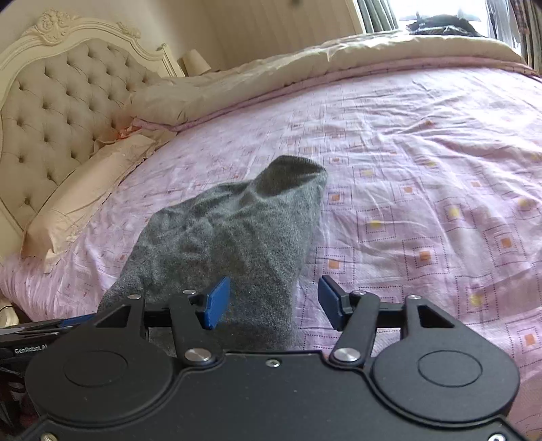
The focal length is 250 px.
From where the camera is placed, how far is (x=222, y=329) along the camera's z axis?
0.517ft

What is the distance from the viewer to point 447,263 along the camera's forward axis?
162 millimetres

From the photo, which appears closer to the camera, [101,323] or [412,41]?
[101,323]

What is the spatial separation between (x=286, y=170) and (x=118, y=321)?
240 millimetres

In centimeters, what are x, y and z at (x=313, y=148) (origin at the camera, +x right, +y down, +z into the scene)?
(6.1, -11.4, 37.9)

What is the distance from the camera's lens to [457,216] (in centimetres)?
18.3

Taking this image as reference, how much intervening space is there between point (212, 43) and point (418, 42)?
2.224m

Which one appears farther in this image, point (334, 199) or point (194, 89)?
point (194, 89)

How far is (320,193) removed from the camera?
25.4cm

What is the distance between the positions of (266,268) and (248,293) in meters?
0.023

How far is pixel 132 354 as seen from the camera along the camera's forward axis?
0.167 feet

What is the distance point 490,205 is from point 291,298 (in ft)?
0.661

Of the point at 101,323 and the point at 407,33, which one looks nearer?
the point at 101,323

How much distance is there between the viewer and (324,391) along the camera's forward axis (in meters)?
0.045

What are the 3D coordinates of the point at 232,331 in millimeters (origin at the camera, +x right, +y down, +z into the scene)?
(-27, 72, 155)

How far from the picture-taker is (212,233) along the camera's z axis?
23.7 cm

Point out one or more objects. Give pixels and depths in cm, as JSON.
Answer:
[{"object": "pale pillow", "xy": [84, 189], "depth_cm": 65.2}]

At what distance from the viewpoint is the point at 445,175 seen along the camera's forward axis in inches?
8.84
